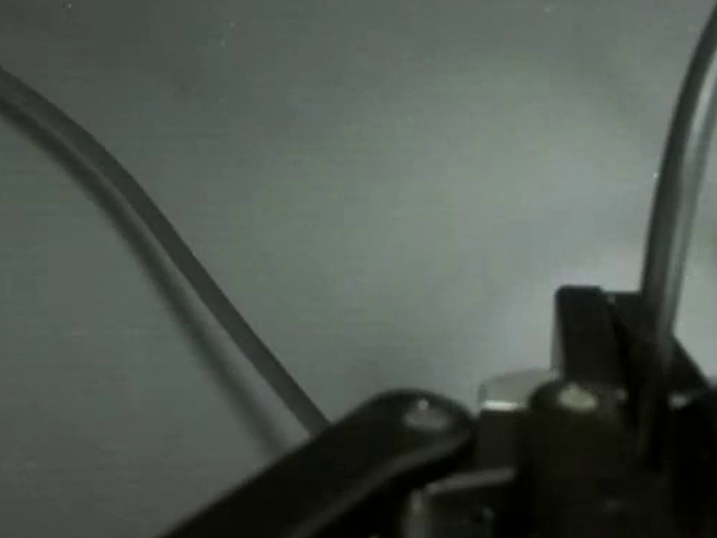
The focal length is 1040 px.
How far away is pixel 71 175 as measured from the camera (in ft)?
0.970

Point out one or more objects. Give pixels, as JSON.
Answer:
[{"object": "thin black charger cable", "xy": [676, 195]}]

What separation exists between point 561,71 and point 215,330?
122mm

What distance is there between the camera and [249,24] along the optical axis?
0.302 m

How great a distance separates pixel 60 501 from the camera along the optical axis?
28.1 cm

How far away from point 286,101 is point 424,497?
201 mm

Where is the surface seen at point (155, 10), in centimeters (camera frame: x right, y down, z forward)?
(-5.8, -7.5, 30.3)

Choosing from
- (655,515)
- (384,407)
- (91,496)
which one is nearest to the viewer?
(655,515)

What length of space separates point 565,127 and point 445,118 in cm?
3.4

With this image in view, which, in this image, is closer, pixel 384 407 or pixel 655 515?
pixel 655 515

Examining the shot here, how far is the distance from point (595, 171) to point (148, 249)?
126 millimetres

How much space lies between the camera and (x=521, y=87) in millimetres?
296

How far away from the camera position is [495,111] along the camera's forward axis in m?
0.295

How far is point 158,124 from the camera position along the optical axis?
0.297 metres

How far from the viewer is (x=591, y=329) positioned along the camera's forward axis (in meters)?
0.149

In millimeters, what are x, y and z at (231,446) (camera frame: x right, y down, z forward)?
(-34, 47, 281)

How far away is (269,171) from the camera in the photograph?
29.4cm

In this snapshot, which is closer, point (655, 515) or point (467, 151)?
point (655, 515)
